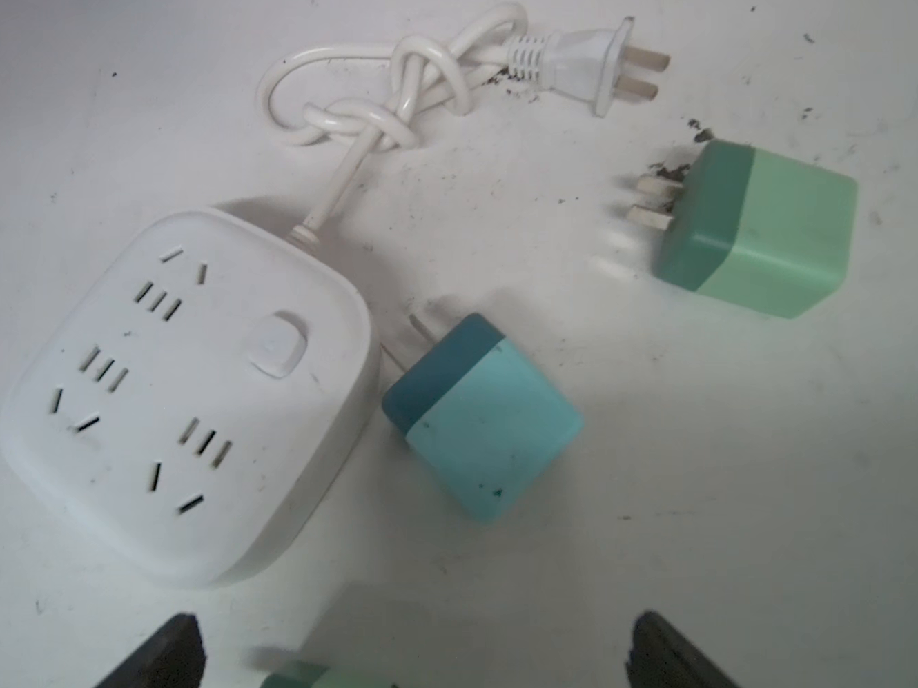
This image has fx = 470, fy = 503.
**Sweeping your eyes across the image from left to right, which do you reach first, the teal plug or the white cube socket?
1: the teal plug 2: the white cube socket**
2

**Tapping the white cube socket on its left edge sends it which way, toward the centre or away from the centre of the image?
1: toward the centre 2: away from the centre**
1

